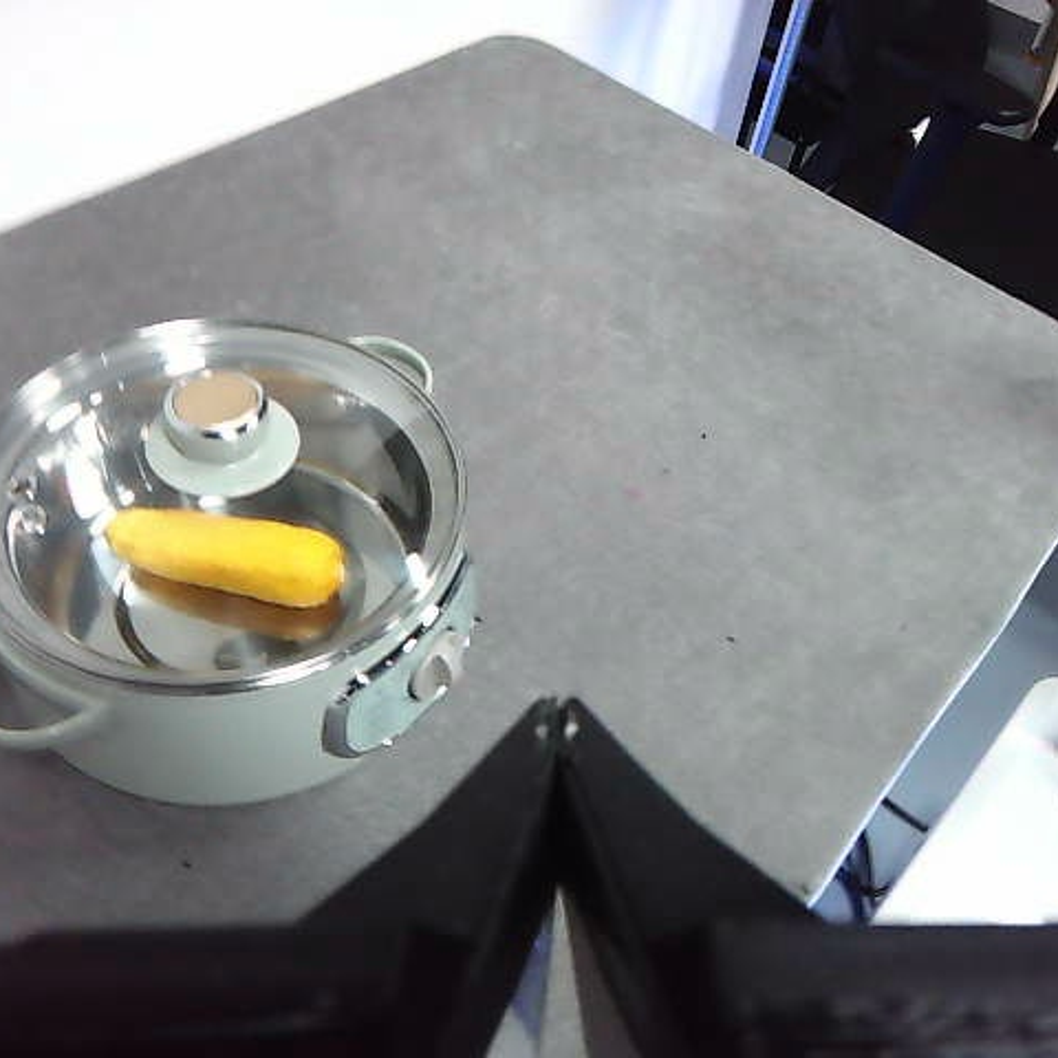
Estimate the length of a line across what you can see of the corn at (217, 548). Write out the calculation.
Physical size ≈ 12.9 cm
Opposite edges: (109, 524), (342, 577)
Apparent size = √((342 − 109)² + (577 − 524)²) = 239 px
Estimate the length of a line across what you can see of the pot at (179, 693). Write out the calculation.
Physical size ≈ 26.2 cm
Opposite edges: (202, 804), (227, 322)
Apparent size = √((227 − 202)² + (804 − 322)²) = 483 px
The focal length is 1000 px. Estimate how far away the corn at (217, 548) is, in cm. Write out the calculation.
Distance from the camera = focal length × physical size / apparent size = 1000 × 12.9 / 239 = 54.0 cm
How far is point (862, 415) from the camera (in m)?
0.80
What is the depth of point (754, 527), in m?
0.71
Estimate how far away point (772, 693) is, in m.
0.63
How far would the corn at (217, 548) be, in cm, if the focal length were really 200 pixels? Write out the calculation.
Distance from the camera = focal length × physical size / apparent size = 200 × 12.9 / 239 = 10.8 cm
